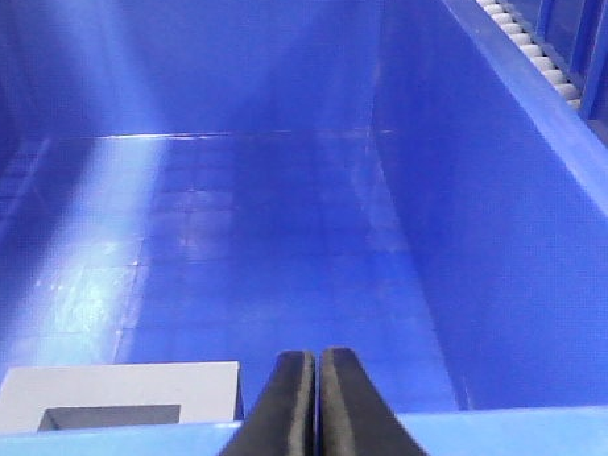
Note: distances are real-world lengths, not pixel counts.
The spot at pixel x=125, y=252 from the spot at pixel x=244, y=285, distance? -> 90 millimetres
Point to the deep bright-blue plastic bin, then give the depth in mm. -> x=524, y=446, 130 millimetres
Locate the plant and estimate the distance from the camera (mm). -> I can't answer that: there isn't a plant in the photo.
what depth is the spot at pixel x=484, y=446 at -> 130 millimetres
